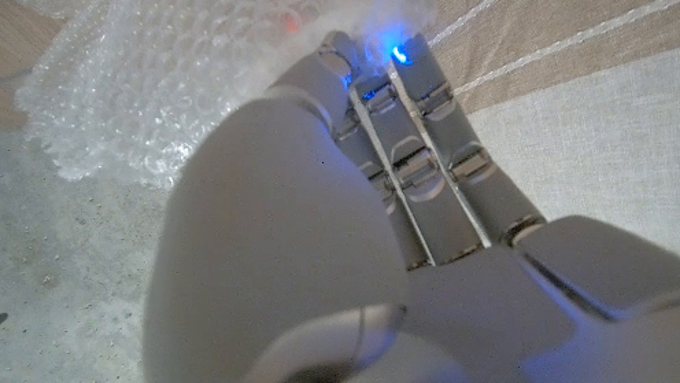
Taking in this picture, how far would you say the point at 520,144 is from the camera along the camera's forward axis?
58.3 centimetres

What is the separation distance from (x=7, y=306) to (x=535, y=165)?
1.065 m

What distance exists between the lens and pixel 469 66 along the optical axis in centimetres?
59.3

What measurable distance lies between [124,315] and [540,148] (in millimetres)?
913

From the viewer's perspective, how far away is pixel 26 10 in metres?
0.343

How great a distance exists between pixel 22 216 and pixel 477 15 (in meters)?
0.938

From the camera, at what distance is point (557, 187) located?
0.562 meters

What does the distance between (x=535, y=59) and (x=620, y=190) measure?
0.241 meters

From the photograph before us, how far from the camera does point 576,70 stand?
449 mm

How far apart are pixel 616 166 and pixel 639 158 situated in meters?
0.031

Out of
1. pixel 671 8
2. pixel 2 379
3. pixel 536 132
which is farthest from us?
pixel 2 379

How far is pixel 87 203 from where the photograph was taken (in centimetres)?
66.8

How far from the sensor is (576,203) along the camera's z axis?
54.7cm

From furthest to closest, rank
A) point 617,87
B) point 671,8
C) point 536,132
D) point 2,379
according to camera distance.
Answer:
1. point 2,379
2. point 536,132
3. point 617,87
4. point 671,8

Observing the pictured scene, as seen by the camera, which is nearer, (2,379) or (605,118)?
(605,118)

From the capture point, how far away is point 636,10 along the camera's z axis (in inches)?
14.42

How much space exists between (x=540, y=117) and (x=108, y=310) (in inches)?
36.84

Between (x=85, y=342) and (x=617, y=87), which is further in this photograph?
(x=85, y=342)

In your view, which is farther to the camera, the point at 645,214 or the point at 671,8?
the point at 645,214

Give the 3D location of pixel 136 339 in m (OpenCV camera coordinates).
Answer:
(-0.446, 0.300, 0.697)

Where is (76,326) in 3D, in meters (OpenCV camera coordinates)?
(-0.544, 0.256, 0.662)

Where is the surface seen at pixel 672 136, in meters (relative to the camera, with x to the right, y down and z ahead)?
(0.455, -0.069, 0.393)

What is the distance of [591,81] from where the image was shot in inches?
17.28
